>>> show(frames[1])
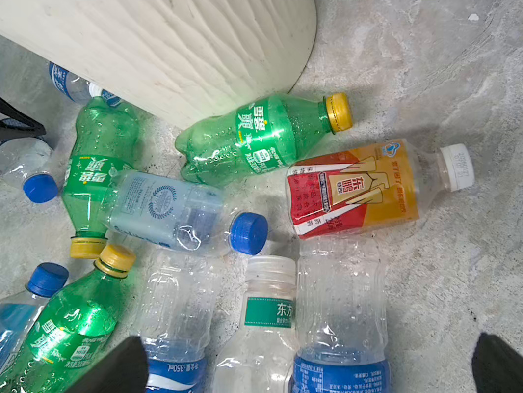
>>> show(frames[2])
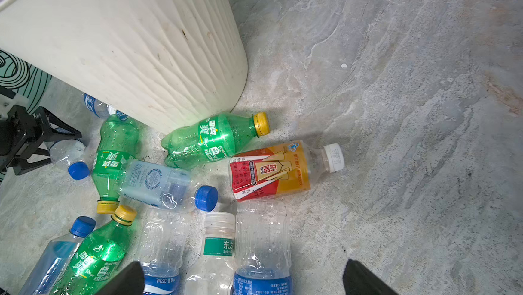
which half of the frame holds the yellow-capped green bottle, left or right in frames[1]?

left

